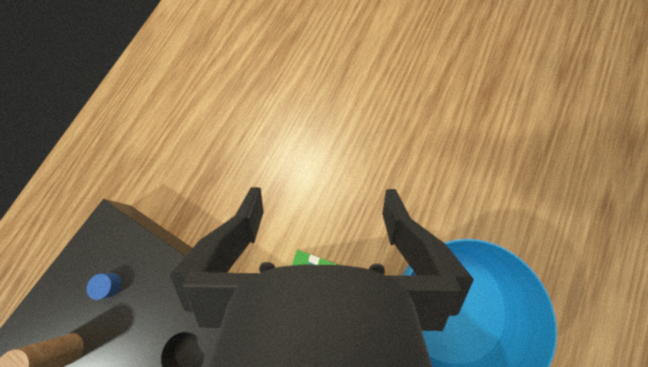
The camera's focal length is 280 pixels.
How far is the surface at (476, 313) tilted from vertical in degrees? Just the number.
90
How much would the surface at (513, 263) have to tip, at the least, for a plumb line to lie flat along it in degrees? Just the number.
3
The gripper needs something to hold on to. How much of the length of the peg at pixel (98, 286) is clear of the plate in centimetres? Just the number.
1.1
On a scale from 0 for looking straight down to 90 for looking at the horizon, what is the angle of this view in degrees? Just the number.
14
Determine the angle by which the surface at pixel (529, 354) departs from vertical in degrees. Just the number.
6
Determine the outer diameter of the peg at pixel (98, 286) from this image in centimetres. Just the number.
1.9
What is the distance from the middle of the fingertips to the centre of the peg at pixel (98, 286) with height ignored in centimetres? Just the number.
18.5
